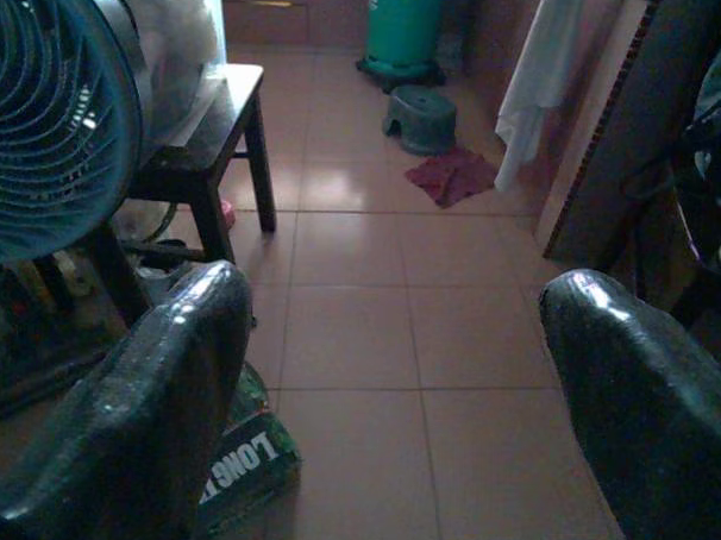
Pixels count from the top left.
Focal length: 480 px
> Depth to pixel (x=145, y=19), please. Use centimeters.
The camera is 59 centimeters from pixel (x=145, y=19).
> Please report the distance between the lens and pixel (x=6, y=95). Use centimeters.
31 centimeters or so.
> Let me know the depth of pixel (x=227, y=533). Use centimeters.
73 centimeters from the camera.
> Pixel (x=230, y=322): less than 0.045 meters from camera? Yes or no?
no
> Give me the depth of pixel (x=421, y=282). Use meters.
Maybe 1.06 meters.
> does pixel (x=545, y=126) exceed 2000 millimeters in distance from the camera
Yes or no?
no
